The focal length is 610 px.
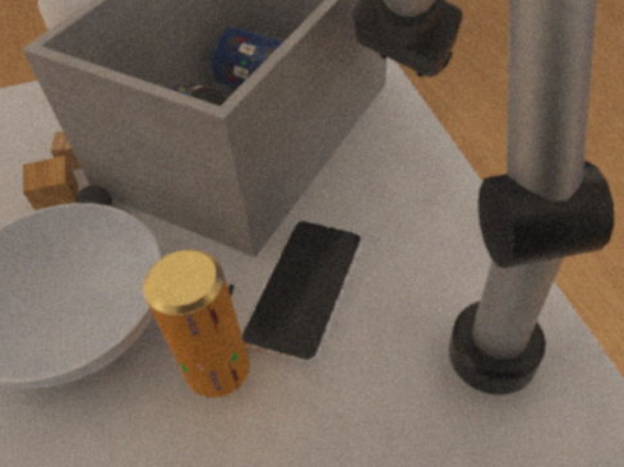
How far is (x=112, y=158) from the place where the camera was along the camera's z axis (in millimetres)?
588

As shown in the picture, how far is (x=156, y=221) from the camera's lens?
627mm

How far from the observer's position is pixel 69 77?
0.524 metres

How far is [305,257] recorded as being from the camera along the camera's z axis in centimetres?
57.6

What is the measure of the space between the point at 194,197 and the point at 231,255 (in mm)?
68

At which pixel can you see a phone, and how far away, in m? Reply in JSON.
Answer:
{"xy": [303, 292], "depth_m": 0.550}

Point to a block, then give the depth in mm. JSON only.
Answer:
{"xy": [50, 183], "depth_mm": 614}

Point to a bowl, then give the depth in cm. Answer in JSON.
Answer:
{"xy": [47, 296], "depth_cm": 57.0}

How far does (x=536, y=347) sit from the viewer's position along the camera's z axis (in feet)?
1.540

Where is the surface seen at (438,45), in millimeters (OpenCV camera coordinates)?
(106, -158, 508)

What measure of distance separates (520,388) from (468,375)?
0.143ft

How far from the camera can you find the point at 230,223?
22.31 inches

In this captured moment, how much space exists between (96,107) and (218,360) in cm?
24.5

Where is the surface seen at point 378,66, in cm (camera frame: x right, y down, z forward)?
(7.7, -19.3, 70.8)

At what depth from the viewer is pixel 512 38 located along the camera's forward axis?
32.0cm

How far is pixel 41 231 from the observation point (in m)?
0.571

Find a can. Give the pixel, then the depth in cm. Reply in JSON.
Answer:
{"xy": [198, 320], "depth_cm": 40.9}

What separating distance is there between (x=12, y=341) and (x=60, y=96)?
0.215 metres
